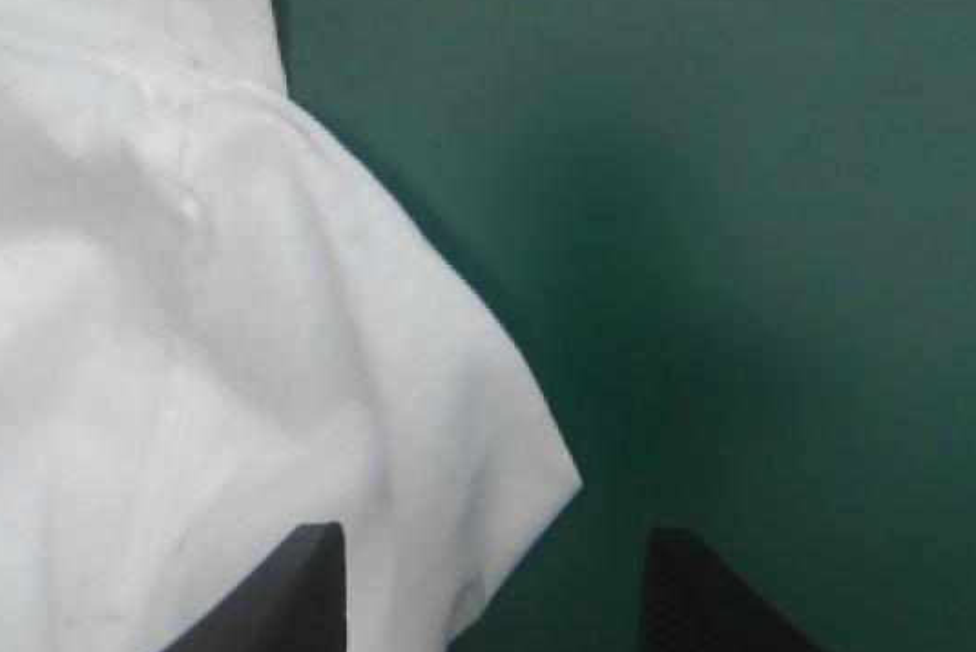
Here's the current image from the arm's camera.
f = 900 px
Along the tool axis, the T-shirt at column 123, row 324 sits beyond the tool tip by 0.074 m.
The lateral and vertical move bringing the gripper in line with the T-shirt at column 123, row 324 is 0.076 m to the left and 0.013 m up.
